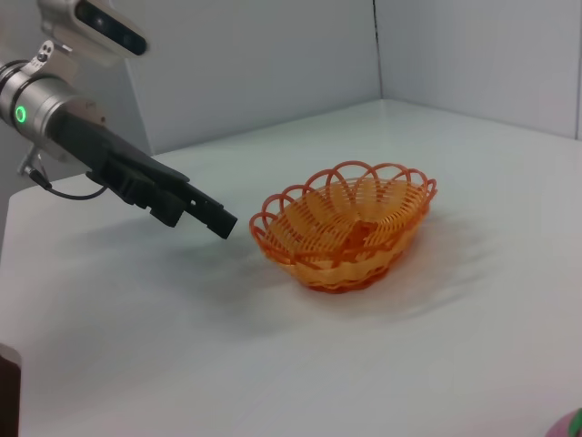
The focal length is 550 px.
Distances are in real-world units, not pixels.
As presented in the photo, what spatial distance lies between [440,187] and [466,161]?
7.4 cm

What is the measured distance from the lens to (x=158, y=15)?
0.785 metres

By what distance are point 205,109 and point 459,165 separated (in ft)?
1.394

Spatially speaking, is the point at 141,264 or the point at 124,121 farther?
the point at 124,121

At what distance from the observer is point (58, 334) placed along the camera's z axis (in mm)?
404

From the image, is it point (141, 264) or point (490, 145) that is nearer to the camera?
point (141, 264)

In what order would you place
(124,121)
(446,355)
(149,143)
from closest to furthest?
1. (446,355)
2. (149,143)
3. (124,121)

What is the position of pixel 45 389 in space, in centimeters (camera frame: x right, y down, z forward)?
(-15.7, 10.6, 34.7)

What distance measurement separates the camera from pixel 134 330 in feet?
1.287

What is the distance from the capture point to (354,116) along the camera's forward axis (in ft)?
2.820

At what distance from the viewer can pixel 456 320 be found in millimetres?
344

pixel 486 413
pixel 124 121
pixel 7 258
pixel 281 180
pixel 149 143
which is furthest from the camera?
pixel 124 121

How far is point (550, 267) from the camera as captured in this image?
38.1 cm

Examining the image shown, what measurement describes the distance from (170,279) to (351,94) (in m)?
0.578

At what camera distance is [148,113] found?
2.706ft

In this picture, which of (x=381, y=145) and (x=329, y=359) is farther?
(x=381, y=145)

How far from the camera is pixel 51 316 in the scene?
0.430 m

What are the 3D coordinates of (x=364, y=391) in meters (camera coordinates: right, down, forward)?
(0.036, 0.092, 0.299)

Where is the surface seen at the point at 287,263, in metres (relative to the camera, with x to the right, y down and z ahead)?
(-0.006, 0.029, 0.361)

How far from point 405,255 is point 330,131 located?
0.410m

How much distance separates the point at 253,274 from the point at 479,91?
44.9cm

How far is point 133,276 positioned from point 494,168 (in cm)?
36.7

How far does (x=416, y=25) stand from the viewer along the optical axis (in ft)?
2.662
